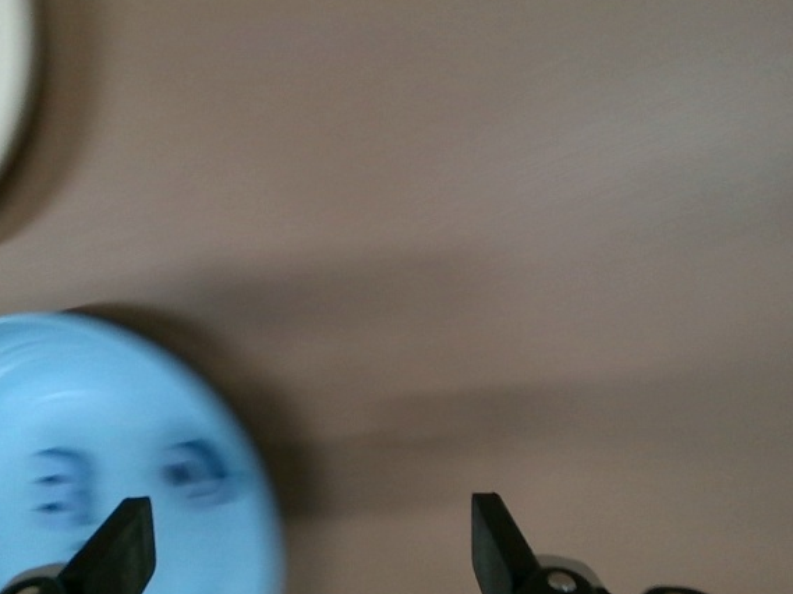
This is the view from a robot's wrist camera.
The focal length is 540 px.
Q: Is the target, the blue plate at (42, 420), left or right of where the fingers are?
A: Left.
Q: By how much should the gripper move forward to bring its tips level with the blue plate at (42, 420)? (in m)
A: 0.082 meters.
